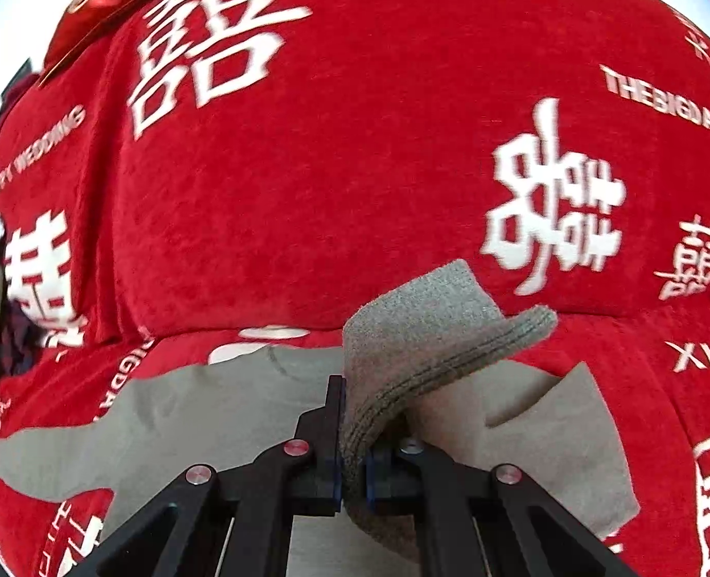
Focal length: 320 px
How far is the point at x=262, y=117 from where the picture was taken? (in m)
0.271 m.

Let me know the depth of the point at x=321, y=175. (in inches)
11.3 in.

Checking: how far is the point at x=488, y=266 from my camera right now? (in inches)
12.1 in.

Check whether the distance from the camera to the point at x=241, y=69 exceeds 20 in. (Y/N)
N.

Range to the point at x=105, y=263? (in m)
0.379 m.

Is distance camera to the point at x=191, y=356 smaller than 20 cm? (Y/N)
N.

